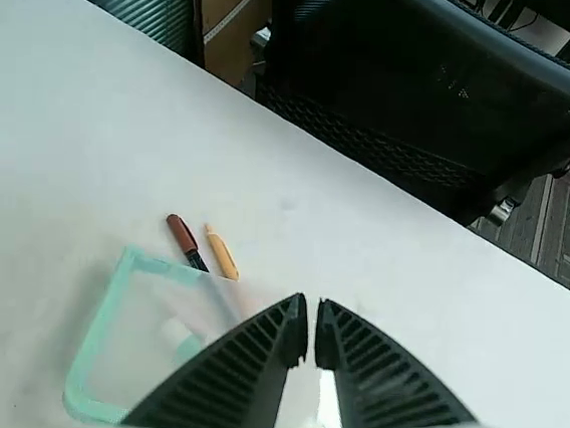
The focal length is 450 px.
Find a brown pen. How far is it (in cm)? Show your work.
Location: (179, 229)
Edge pixels: (171, 214), (202, 270)
Size in the image = √((202 - 171)² + (270 - 214)²) = 64 px
Physical size ≈ 6.0 cm
Distance = focal length × physical size / size in the image = 450 × 6.0 / 64 = 42.2 cm
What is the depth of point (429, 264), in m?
0.48
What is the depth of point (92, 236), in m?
0.39
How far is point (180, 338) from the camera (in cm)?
36.8
